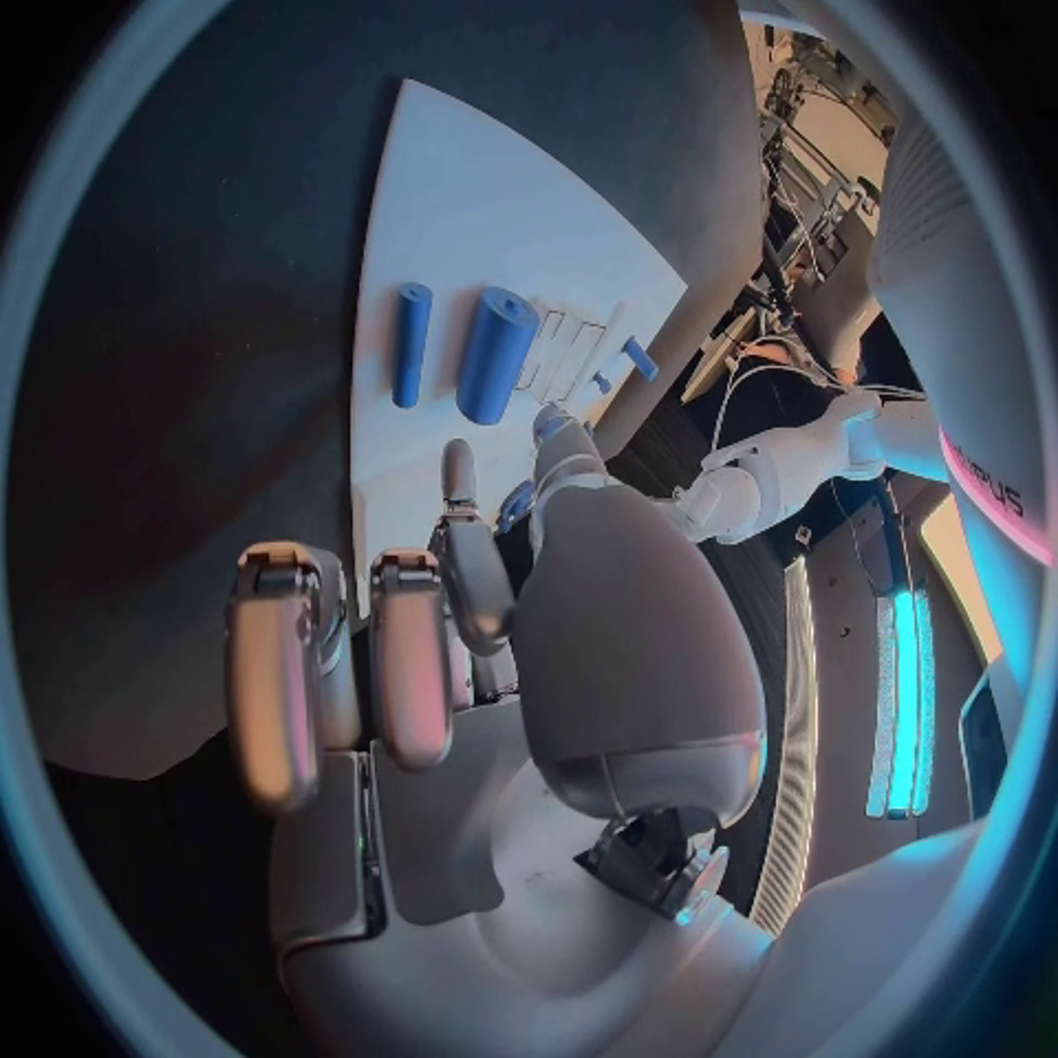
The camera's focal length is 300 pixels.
Could you tell me whether the blue cylinder @ x=505, y=325 would fit into a gap 4 centimeters wide? Answer: Yes.
What is the depth value of the blue cylinder @ x=505, y=325? Answer: 13.1 centimeters.
